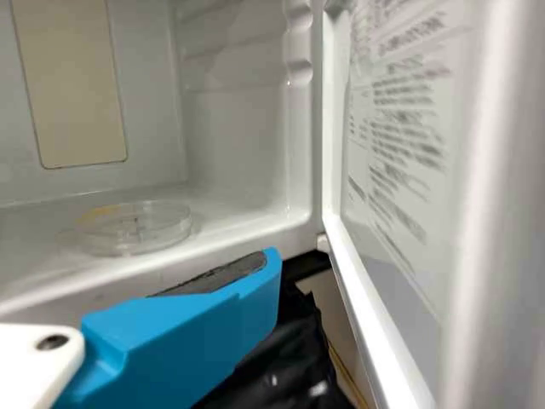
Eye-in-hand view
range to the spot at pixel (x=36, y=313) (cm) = 24.6
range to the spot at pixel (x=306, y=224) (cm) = 34.4
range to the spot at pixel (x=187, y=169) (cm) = 51.5
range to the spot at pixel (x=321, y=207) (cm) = 34.5
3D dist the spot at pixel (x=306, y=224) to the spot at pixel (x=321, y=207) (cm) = 2.0
